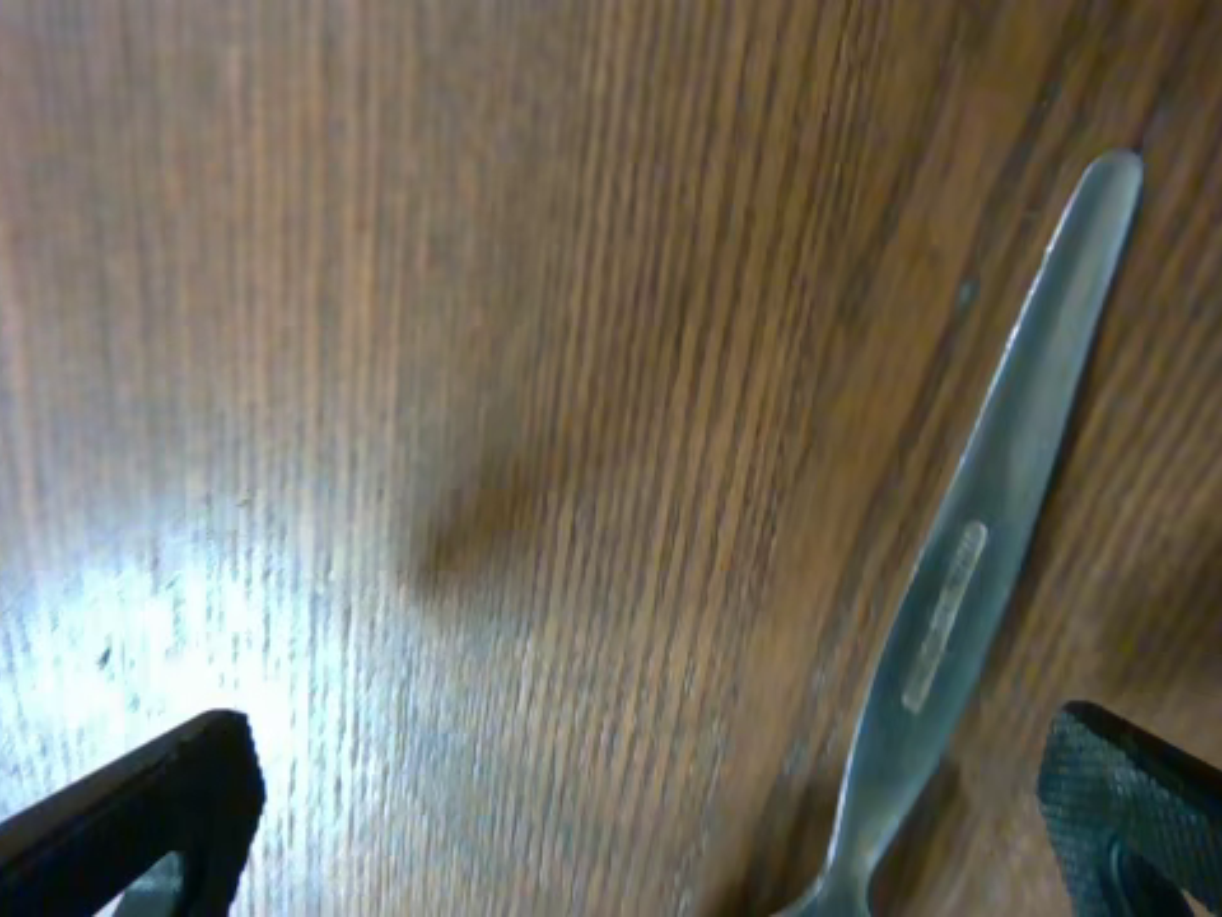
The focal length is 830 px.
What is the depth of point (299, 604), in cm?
11.3
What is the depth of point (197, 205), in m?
0.096
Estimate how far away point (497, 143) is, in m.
0.090
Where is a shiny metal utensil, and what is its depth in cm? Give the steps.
Location: (968, 564)
Edge pixels: (935, 524), (1022, 558)
Apparent size = √((1022 − 935)² + (558 − 524)²) = 93 px
Real size ≈ 1.1 cm
Distance from the camera = focal length × real size ÷ apparent size = 830 × 1.1 ÷ 93 = 9.8 cm
